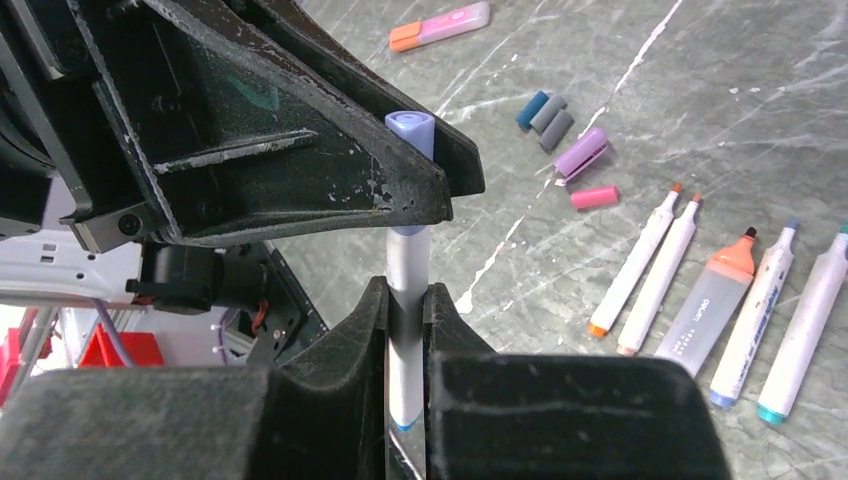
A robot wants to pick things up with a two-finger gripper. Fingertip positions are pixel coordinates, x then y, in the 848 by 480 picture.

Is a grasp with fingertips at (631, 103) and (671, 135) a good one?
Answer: No

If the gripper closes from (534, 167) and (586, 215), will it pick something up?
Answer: No

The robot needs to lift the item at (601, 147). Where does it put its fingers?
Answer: [[553, 176], [622, 139]]

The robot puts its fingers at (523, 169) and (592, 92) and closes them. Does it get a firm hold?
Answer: Yes

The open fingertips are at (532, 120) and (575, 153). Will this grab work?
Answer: No

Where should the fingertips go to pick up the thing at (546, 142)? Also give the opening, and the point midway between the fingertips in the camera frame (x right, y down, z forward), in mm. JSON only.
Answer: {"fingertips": [[529, 157], [584, 104]], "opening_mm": 56, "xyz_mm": [98, -83, 340]}

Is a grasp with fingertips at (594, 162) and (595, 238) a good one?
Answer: No

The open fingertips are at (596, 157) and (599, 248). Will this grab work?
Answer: No

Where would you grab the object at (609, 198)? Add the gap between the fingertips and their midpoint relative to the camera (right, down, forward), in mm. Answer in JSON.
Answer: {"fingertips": [[550, 217], [650, 178]], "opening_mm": 73, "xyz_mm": [118, -27, 309]}

